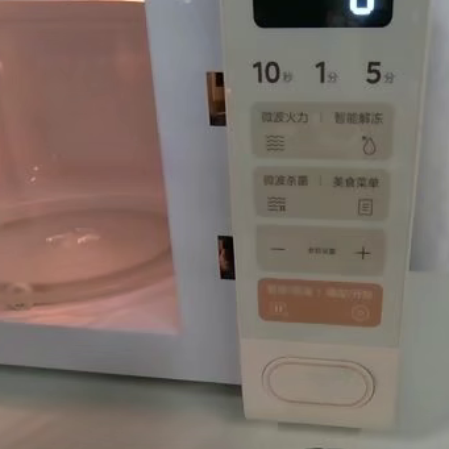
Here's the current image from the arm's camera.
Q: How far does the button seen at (319, 382) extend at its longest?
A: 2 inches.
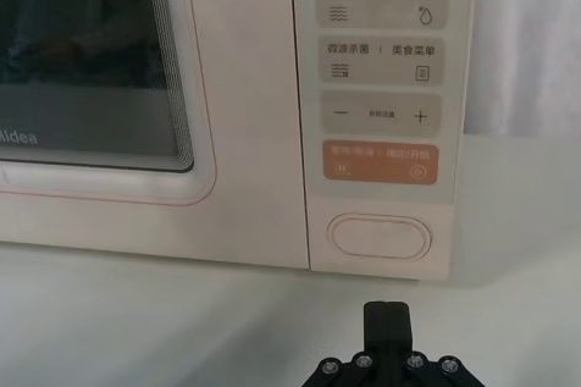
Q: How far does the orange key seen at (378, 161) extend at its longest?
A: 2 inches.
